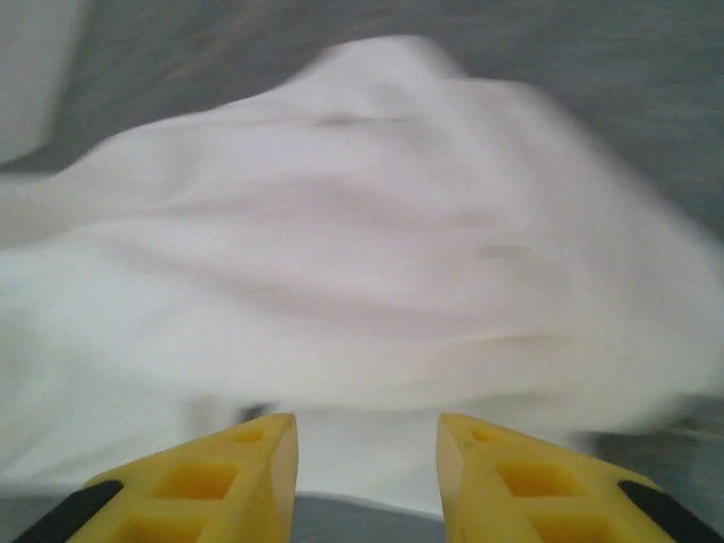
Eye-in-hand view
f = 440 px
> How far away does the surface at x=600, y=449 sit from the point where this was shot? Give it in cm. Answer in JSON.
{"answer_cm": 15.7}
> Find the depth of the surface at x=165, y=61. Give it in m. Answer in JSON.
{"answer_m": 0.398}
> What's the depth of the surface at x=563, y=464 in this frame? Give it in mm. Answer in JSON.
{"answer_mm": 69}
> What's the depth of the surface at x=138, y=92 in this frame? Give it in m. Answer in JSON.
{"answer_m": 0.410}
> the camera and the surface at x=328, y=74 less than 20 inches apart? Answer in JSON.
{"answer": true}
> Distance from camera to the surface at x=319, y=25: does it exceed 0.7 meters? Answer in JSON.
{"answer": false}
